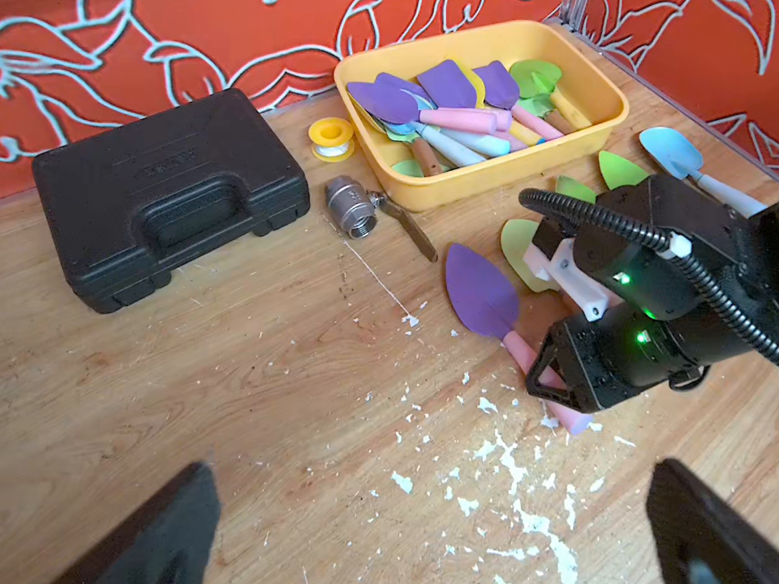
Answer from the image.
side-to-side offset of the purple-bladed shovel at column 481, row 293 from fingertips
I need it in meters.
It comes to 0.055 meters to the right.
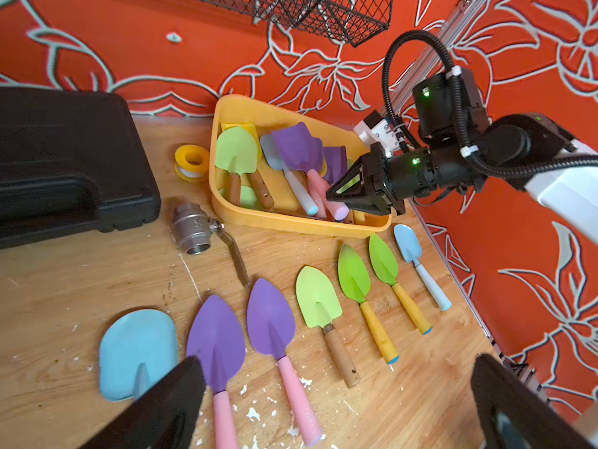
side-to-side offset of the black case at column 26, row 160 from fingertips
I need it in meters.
It comes to 0.351 meters to the left.
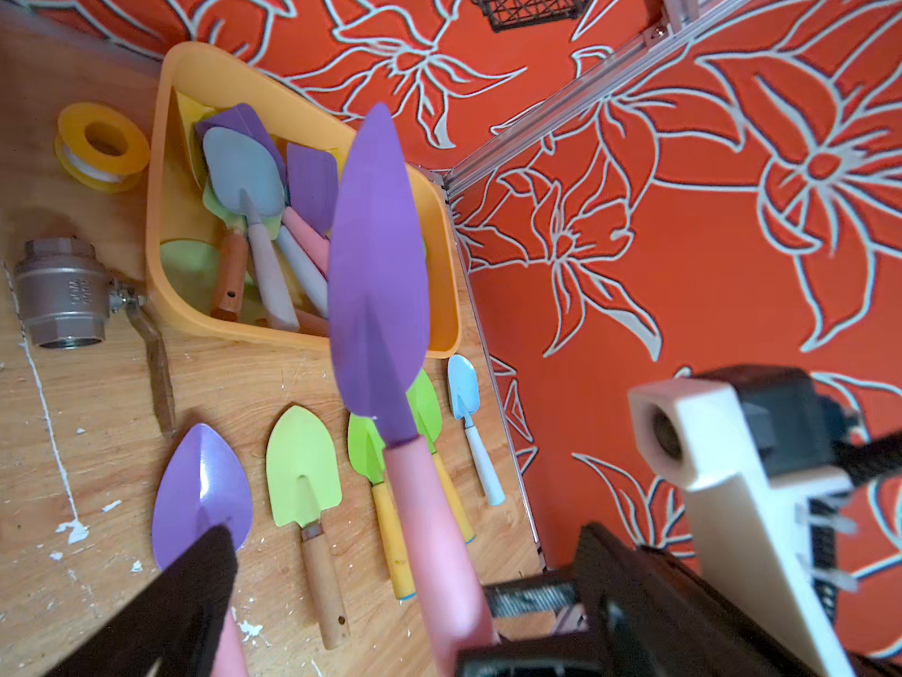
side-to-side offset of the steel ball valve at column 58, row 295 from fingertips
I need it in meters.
It comes to 0.214 meters to the left.
